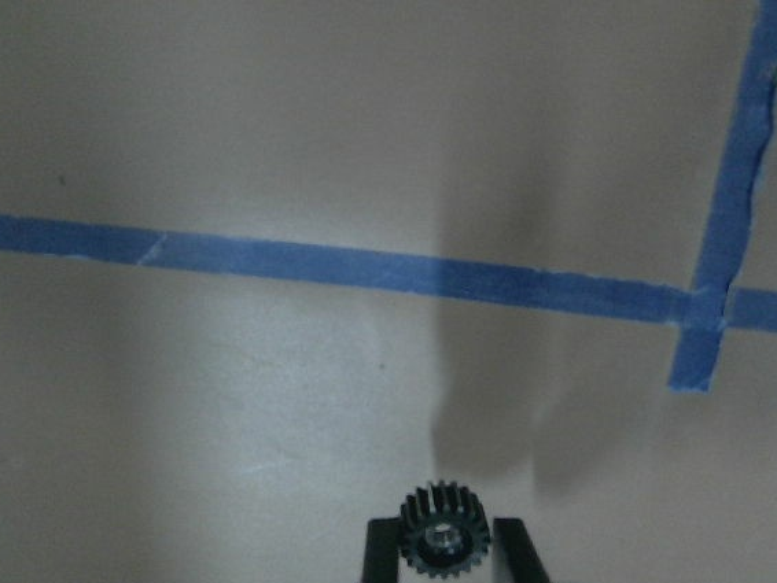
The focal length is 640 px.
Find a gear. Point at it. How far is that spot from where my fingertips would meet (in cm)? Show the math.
Where the fingertips would meet: pixel (445, 558), depth: about 16.0 cm
Gear: pixel (445, 531), depth: about 15.6 cm
Ahead = object depth - fingertip depth = 15.6 - 16.0 = -0.4 cm
Right of the fingertips: about 0.0 cm
Down from the fingertips: about -0.8 cm
Straight-line distance = sqrt(ahead^2 + right^2 + down^2) = sqrt((-0.4)^2 + 0.0^2 + (-0.8)^2) = 0.9 cm
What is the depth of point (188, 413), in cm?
18.3
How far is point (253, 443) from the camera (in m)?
0.183
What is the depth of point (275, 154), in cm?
15.5
